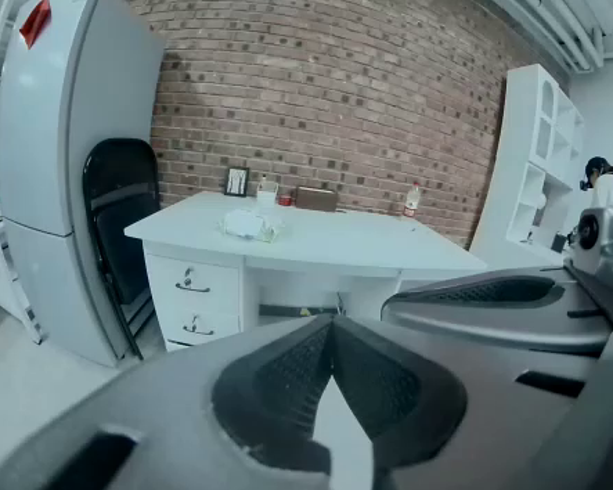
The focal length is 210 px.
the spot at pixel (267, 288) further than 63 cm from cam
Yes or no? Yes
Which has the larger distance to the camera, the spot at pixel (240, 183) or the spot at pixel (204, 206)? The spot at pixel (240, 183)
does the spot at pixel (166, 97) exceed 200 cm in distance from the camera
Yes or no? No
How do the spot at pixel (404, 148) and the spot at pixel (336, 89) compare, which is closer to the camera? The spot at pixel (336, 89)
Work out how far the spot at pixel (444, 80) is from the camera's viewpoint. 82.4 cm
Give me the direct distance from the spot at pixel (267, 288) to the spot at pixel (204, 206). 59.8 cm
